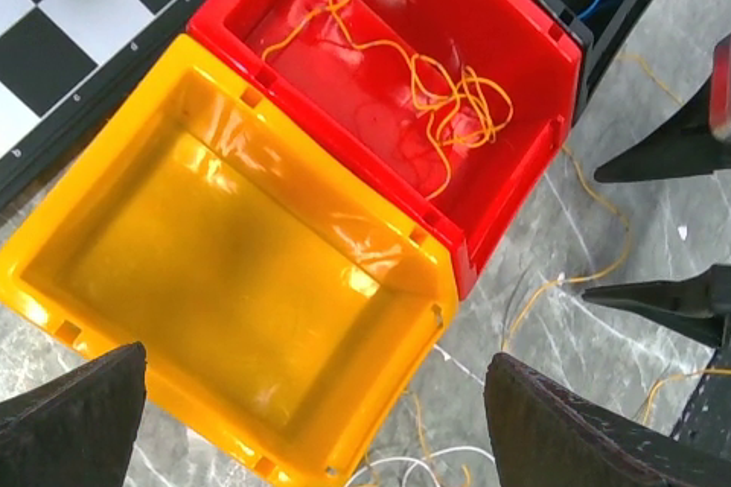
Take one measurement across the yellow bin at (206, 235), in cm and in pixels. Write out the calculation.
Physical size ≈ 17.4 cm
Edges: (80, 158), (391, 405)
Size in the image = sqrt((391 - 80)^2 + (405 - 158)^2) = 397 px
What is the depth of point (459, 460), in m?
0.346
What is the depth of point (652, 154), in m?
0.327
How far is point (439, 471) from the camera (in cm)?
34.2
